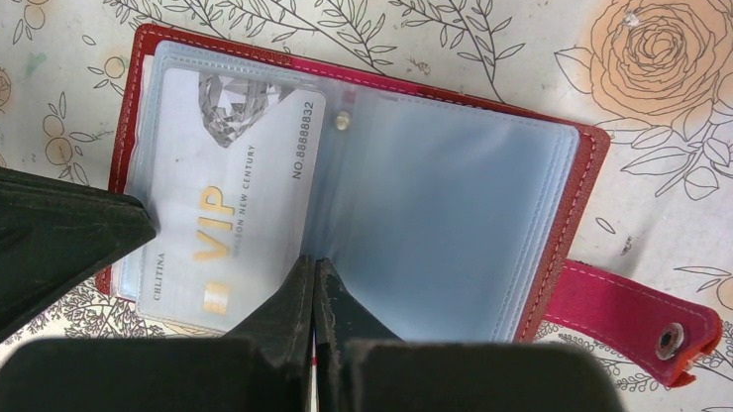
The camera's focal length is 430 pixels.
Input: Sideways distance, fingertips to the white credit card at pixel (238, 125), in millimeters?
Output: It's 25 millimeters left.
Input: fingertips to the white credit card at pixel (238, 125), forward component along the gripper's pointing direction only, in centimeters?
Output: The white credit card at pixel (238, 125) is 2.9 centimeters ahead.
